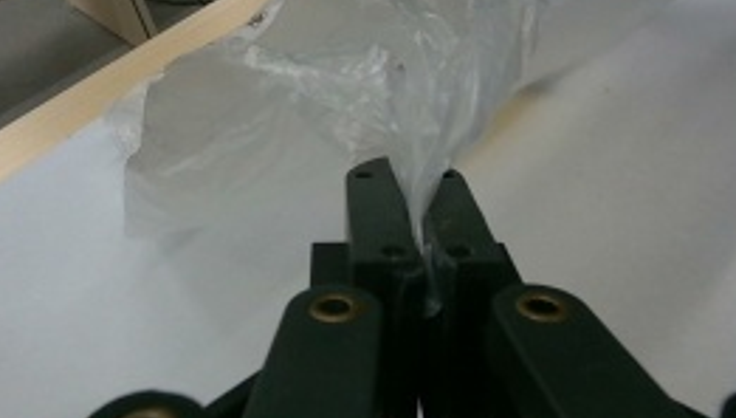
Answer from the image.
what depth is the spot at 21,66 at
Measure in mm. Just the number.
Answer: 1896
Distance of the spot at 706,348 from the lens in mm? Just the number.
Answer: 263
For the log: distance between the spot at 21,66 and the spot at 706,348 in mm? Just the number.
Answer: 2128
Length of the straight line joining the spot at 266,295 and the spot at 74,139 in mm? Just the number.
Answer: 218
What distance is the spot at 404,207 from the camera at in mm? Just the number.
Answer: 102
